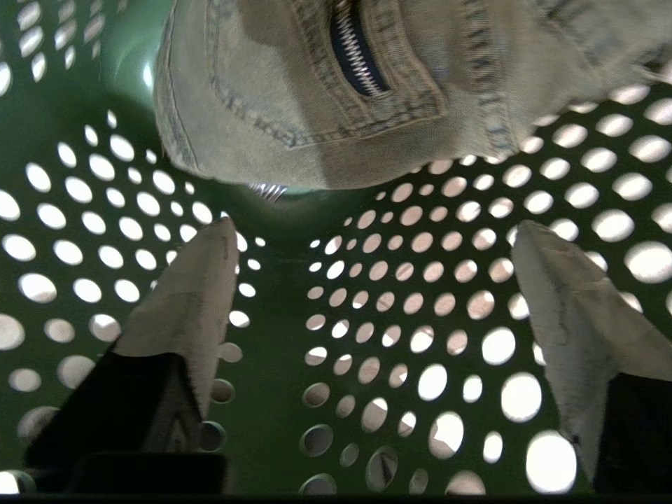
The clothes @ (394, 91) lie at roughly 21.9 cm from the camera.
Judging by eye, pixel (261, 116) is 26.0 cm from the camera.
Pixel (416, 110) is at a depth of 22.2 cm.
Measured from the camera, pixel (635, 251) is 19.3 cm away.
The camera depth at pixel (477, 405) is 20.2 cm.
Pixel (540, 442) appears at a camera distance of 17.5 cm.
Pixel (477, 405) lies at a distance from pixel (540, 442) of about 3.3 cm.
From the viewpoint of this photo, pixel (587, 164) is 23.5 cm away.
